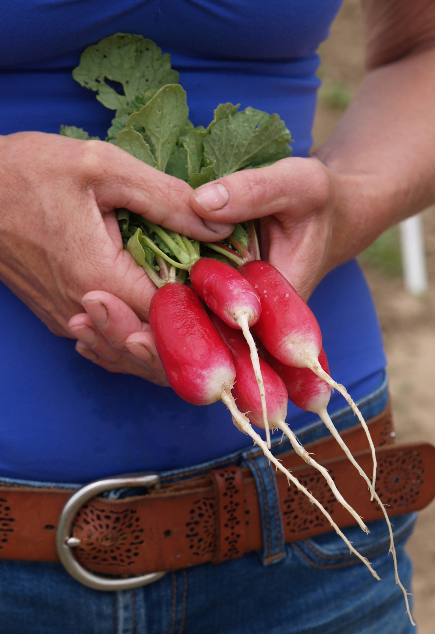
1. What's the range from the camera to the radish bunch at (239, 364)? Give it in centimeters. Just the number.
41.3
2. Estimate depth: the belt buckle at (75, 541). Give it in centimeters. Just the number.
41.6
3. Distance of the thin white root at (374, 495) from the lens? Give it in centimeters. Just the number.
40.6
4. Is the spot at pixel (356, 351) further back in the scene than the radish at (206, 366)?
yes
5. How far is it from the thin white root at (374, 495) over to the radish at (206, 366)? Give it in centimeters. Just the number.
10.5
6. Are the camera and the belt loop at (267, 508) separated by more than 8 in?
yes
